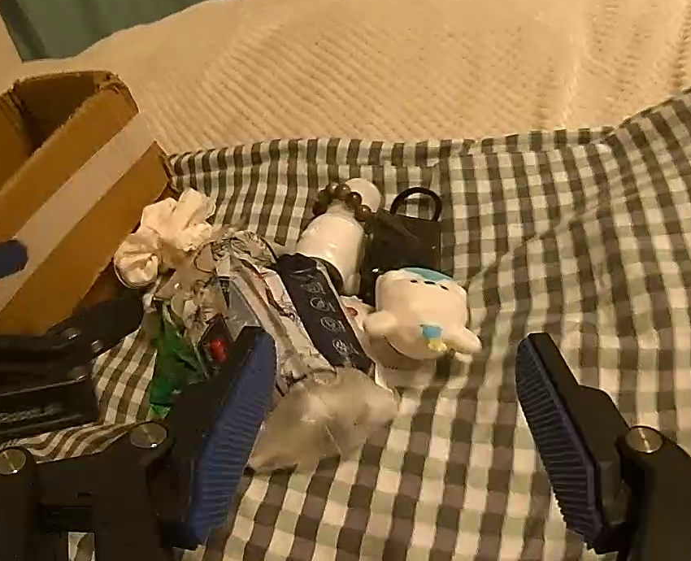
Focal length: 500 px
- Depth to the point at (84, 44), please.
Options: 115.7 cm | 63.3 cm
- 115.7 cm
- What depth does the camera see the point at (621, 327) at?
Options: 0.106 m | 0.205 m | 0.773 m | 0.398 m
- 0.205 m
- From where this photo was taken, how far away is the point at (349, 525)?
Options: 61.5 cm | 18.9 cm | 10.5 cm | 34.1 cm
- 18.9 cm
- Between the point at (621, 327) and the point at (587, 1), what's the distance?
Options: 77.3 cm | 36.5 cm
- 36.5 cm
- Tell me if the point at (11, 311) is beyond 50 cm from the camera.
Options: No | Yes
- No
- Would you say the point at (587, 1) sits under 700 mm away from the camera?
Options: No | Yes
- Yes
